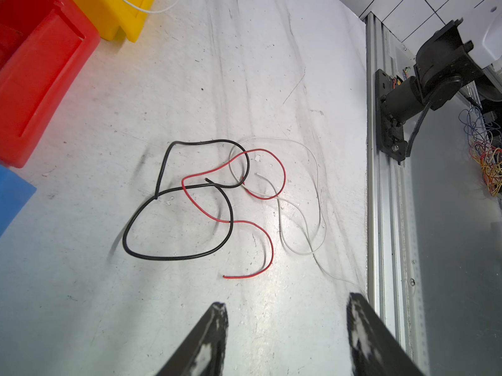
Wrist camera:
Were the photo reflected across its horizontal midline, where would the red bin at column 31, row 42 end up, left or right?
Left

With 12 o'clock as straight ahead, which is closer to the direction of the red bin at column 31, row 42 for a viewer at the camera looking where it looks: 9 o'clock or 3 o'clock?
9 o'clock

To tow the yellow bin at column 110, row 14 toward the nearer side edge of the picture, do you pull it left?
Yes

